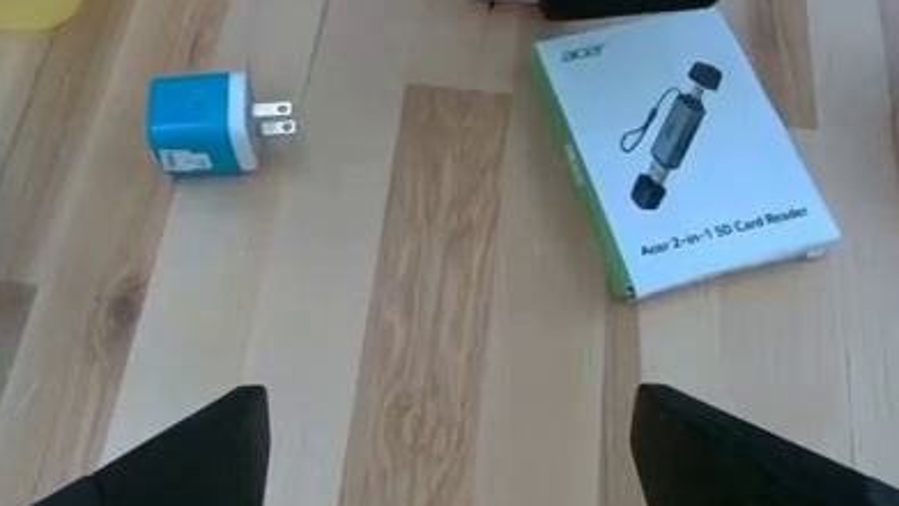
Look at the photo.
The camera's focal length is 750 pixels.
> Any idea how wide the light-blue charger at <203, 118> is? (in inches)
about 1.5 in
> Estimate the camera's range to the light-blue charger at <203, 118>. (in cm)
about 28.5 cm
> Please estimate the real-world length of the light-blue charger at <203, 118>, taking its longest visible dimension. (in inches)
about 2.3 in
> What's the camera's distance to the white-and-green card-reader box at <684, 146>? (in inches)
about 11.8 in
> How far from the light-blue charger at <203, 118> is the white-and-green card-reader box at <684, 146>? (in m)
about 0.191 m
